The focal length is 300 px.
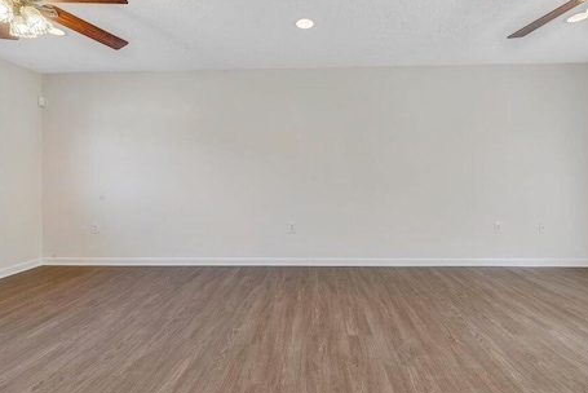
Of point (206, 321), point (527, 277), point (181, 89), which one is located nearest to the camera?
point (206, 321)

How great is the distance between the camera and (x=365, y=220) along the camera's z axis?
388 cm

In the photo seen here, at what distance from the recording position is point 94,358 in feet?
6.55

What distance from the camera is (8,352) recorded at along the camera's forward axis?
2096 millimetres

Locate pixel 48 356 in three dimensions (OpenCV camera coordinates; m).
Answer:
(-1.54, 0.99, 2.04)

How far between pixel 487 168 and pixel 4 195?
229 inches

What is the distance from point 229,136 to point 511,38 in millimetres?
3198

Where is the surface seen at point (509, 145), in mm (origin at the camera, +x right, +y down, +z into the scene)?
(2722, -652, 3669)

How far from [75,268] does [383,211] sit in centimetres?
396

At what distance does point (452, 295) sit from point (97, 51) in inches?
173

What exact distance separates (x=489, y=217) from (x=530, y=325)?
1.78 metres

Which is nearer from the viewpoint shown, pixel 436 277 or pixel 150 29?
pixel 150 29

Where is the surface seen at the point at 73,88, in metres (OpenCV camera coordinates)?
(-2.90, -1.44, 4.06)

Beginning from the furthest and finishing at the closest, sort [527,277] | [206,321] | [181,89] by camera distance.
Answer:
[181,89] > [527,277] > [206,321]

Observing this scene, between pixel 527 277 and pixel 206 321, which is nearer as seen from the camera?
pixel 206 321

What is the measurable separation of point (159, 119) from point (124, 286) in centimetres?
207

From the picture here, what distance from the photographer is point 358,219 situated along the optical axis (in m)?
3.89

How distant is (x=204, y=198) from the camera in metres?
4.02

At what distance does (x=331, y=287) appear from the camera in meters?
3.15

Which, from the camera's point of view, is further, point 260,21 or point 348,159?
point 348,159

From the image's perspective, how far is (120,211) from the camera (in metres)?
4.09

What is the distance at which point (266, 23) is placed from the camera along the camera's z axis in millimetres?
2617

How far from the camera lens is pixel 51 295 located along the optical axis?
3.08 metres
